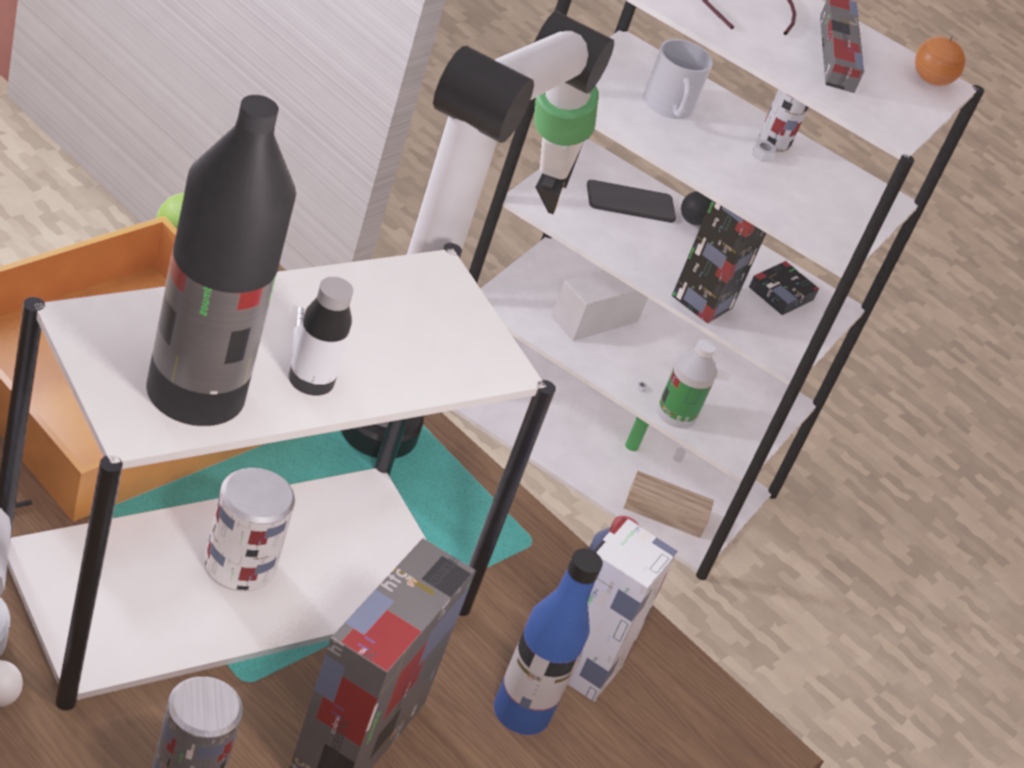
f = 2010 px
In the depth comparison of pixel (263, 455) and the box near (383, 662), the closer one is the box near (383, 662).
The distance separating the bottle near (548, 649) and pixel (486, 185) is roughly 2.15 m.
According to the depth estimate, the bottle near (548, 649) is 1.92 m from the camera.
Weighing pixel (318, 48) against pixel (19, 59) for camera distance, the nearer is pixel (318, 48).
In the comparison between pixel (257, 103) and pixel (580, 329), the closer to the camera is pixel (257, 103).
